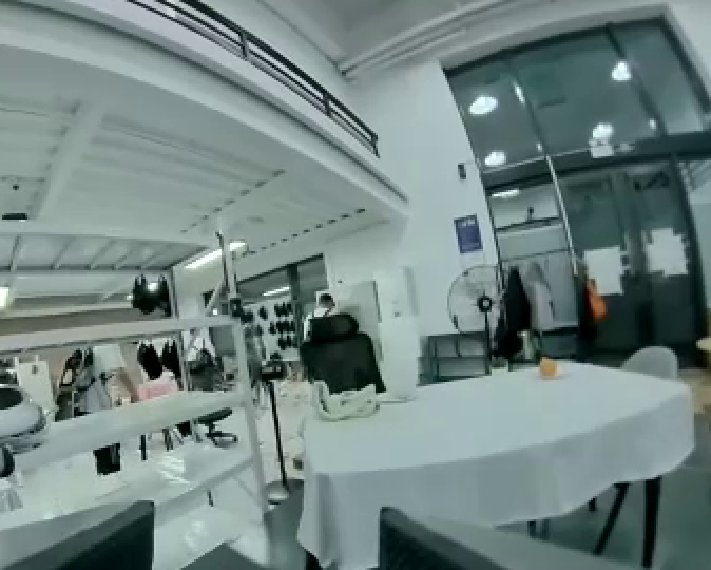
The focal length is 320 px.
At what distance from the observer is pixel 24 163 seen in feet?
4.840

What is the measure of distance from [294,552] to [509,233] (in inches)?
162.90

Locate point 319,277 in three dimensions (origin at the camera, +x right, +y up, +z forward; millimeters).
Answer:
(-582, 131, 5341)

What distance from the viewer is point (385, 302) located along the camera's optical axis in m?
4.228

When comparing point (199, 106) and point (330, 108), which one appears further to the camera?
point (330, 108)

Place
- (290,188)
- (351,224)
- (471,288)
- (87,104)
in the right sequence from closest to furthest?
(87,104), (290,188), (471,288), (351,224)

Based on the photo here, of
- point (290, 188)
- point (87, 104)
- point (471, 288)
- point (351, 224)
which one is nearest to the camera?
point (87, 104)

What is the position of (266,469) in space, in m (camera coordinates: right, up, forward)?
(-0.746, -1.682, 2.494)

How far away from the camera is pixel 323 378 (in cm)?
170.4

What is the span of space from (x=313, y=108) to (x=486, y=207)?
249.4 cm

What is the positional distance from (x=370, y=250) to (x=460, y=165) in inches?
63.91

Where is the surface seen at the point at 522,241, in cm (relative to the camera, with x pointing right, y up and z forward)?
(206.8, 57.7, 403.2)

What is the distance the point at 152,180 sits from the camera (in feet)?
7.986

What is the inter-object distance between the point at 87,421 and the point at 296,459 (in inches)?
80.10

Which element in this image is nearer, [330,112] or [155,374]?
[155,374]

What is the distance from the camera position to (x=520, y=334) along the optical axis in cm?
373.9

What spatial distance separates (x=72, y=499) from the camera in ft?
2.718

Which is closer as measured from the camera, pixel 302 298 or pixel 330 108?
pixel 330 108

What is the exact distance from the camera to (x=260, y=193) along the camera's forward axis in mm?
3194

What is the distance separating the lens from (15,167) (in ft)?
4.778

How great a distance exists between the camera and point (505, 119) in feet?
13.781

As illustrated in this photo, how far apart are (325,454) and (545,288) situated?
3860 millimetres

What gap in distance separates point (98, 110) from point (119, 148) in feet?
2.272
